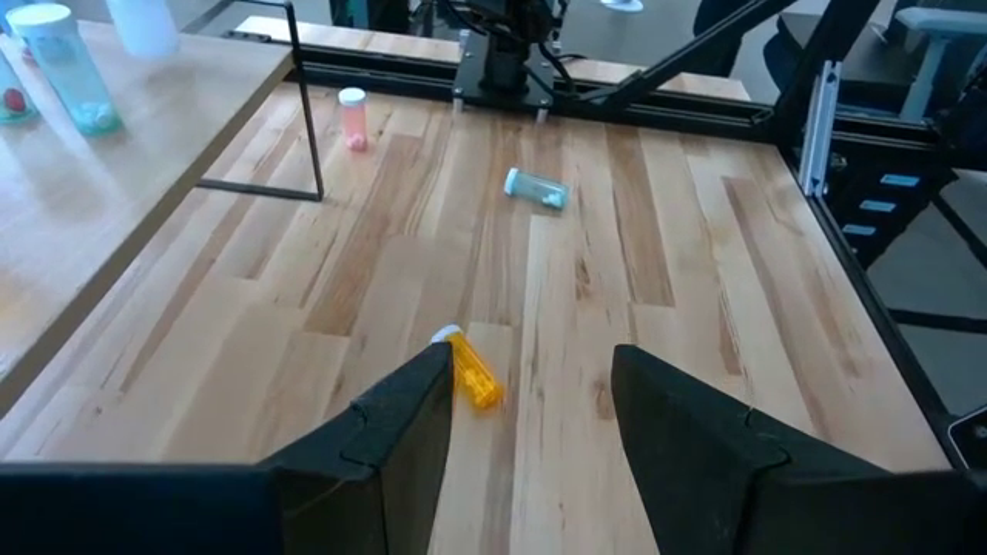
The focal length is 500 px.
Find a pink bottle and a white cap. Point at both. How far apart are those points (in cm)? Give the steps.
Pink bottle: pixel (350, 94), depth ≈ 50.7 cm
White cap: pixel (33, 28), depth ≈ 24.1 cm
Difference in the image plane ≈ 10.2 cm
Depth difference = 50.7 - 24.1 = 26.6 cm
Total distance = √(difference in the image plane² + depth difference²) = √(10.2² + 26.6²) = 28.5 cm
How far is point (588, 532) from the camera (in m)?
0.30
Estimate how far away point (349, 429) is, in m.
0.07
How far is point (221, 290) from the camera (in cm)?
39.6
